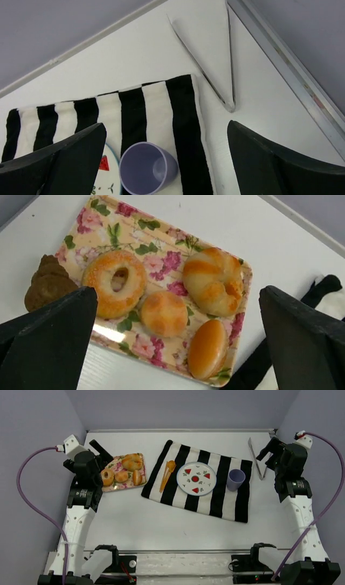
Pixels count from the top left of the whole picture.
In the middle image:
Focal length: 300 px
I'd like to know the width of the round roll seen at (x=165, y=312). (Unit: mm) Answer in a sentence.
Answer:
The breadth of the round roll seen at (x=165, y=312) is about 65 millimeters.
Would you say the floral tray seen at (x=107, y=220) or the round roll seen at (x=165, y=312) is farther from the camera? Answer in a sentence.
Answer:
Of the two, the floral tray seen at (x=107, y=220) and the round roll seen at (x=165, y=312), the farther is the floral tray.
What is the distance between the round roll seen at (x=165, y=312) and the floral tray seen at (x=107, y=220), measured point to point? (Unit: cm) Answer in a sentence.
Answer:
distance from the round roll seen at (x=165, y=312) to the floral tray seen at (x=107, y=220) is roughly 17.3 centimeters
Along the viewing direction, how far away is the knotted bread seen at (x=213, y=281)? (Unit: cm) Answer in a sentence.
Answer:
The distance between the lens and the knotted bread seen at (x=213, y=281) is 43.9 centimeters.
